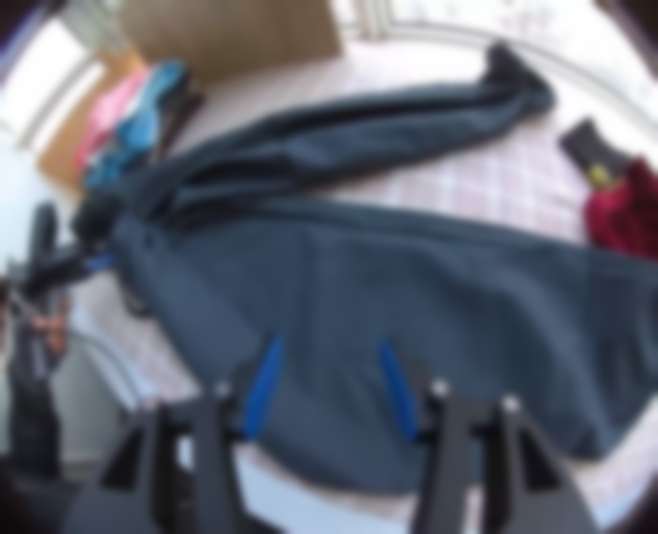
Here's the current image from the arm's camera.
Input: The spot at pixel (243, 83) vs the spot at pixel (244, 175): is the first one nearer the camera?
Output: no
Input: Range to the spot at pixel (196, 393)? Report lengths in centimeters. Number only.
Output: 20.6
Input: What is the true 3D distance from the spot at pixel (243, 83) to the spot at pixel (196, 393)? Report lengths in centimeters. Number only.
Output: 55.4
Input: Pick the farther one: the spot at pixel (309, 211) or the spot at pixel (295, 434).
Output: spot at pixel (309, 211)
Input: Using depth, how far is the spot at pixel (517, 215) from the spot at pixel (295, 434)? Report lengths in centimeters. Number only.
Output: 26.8
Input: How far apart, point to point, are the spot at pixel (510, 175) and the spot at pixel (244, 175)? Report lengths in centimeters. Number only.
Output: 27.8
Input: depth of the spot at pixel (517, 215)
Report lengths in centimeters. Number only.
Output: 19.0
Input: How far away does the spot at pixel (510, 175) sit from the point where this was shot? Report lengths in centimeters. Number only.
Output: 20.3
